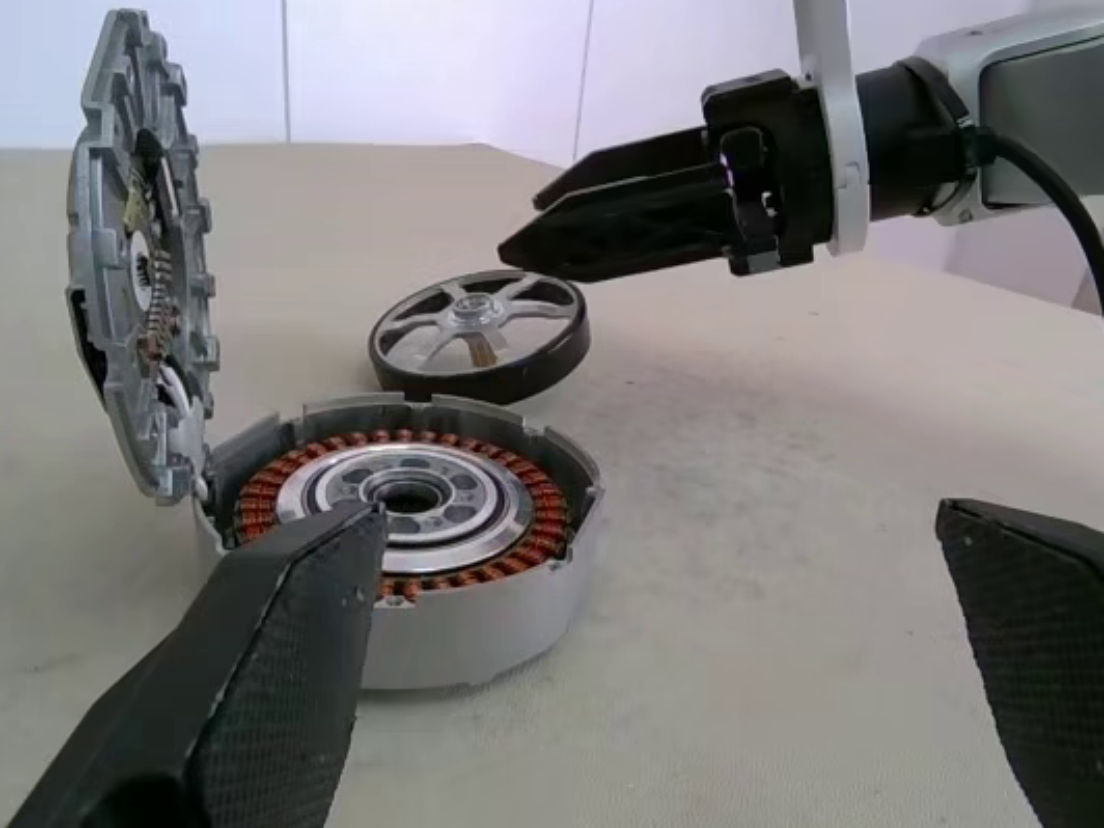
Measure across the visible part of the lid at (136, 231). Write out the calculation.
Physical size ≈ 8.3 cm
Edges: (125, 10), (151, 495)
Apparent size = √((151 - 125)² + (495 - 10)²) = 486 px
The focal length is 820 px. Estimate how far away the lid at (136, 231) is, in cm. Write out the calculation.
Distance = focal length · physical size / apparent size = 820 · 8.3 / 486 = 14.0 cm
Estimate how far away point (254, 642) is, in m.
0.066
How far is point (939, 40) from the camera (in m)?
0.252
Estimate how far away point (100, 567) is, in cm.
20.4
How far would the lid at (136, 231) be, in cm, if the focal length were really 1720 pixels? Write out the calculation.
Distance = focal length · physical size / apparent size = 1720 · 8.3 / 486 = 29.4 cm
